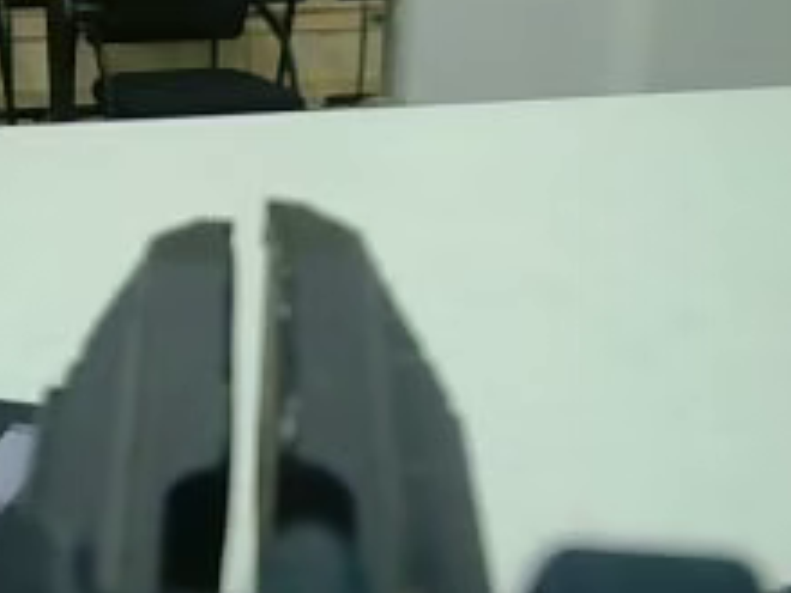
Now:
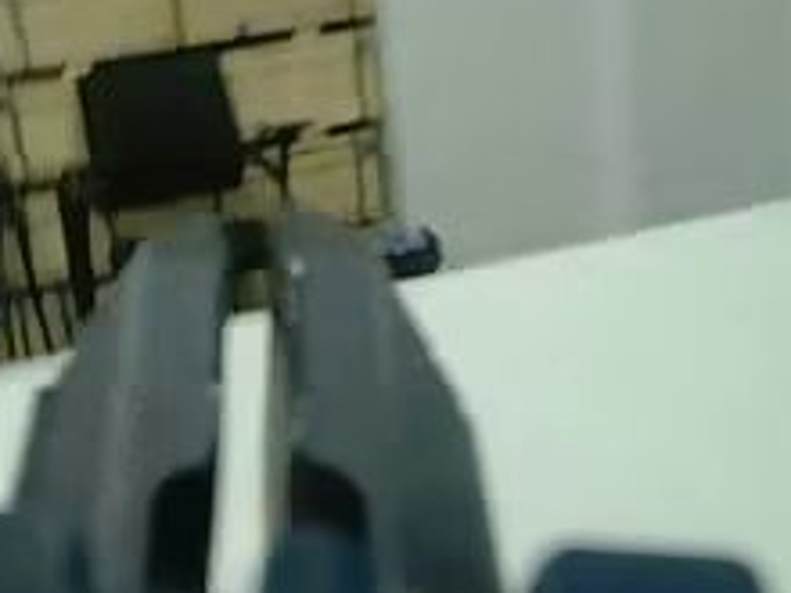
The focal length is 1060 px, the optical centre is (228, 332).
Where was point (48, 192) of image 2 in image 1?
[38, 8]
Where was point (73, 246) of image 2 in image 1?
[57, 70]
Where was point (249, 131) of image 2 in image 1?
out of view
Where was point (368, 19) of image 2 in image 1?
out of view
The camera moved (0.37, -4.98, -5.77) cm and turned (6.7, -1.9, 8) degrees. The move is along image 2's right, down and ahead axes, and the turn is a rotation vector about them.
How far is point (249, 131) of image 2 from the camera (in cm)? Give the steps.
Match in image 1: out of view, so can't triangulate
Depth ≈ 295.6 cm
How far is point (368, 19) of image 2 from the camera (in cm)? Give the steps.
Match in image 1: out of view, so can't triangulate
Depth ≈ 294.5 cm
